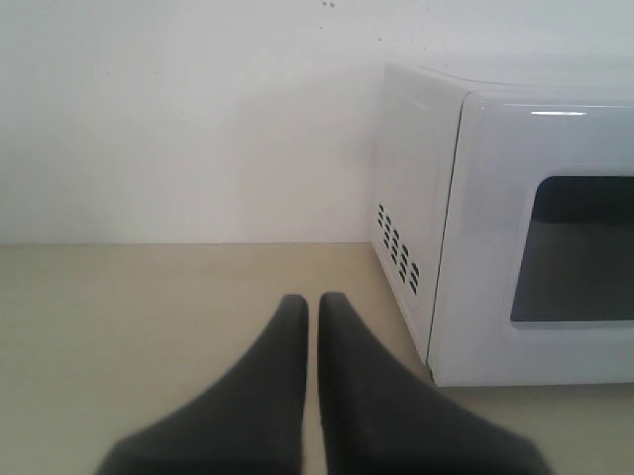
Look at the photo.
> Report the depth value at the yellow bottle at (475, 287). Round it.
no yellow bottle in this image
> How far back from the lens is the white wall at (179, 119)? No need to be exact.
608 mm
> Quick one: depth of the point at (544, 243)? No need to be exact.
368 mm
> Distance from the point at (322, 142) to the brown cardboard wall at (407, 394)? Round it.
not in the image
